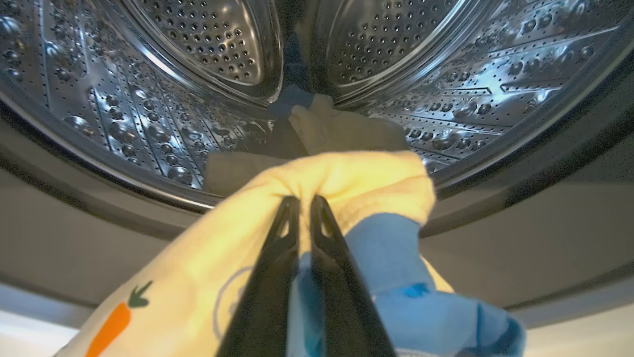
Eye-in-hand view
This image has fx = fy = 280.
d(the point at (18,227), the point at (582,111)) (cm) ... 25.3
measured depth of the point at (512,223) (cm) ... 12.9
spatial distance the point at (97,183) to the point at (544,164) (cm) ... 23.7
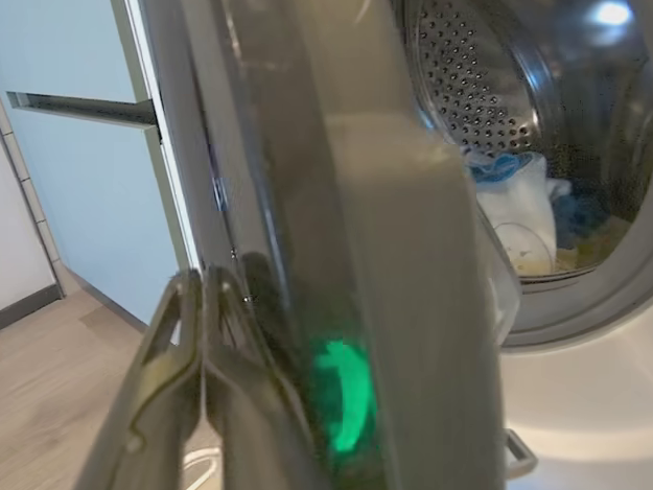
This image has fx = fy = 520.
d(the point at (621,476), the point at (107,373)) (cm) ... 81.6
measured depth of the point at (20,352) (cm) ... 101.0
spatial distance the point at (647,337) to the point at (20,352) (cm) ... 109.3
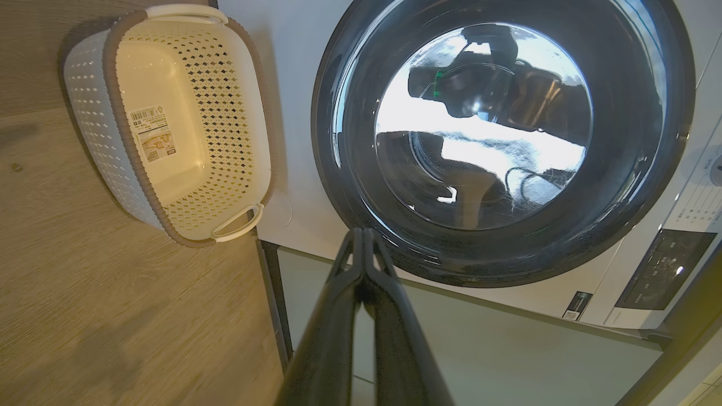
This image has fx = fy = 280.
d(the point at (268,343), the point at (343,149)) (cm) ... 73.7
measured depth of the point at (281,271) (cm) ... 72.1
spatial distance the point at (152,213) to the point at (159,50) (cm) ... 26.8
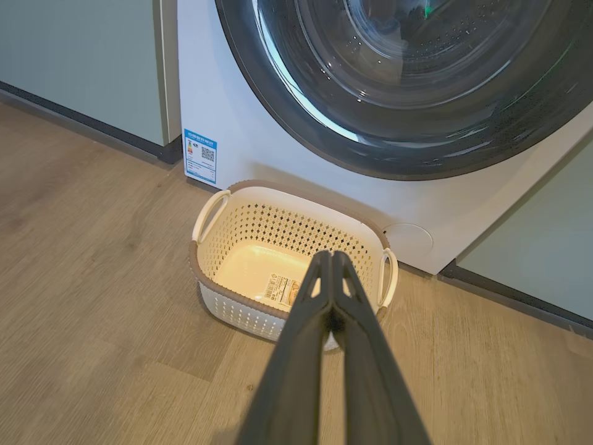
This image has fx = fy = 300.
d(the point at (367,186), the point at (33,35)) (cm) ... 66.7
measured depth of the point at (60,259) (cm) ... 55.7
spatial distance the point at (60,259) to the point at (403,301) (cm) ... 64.3
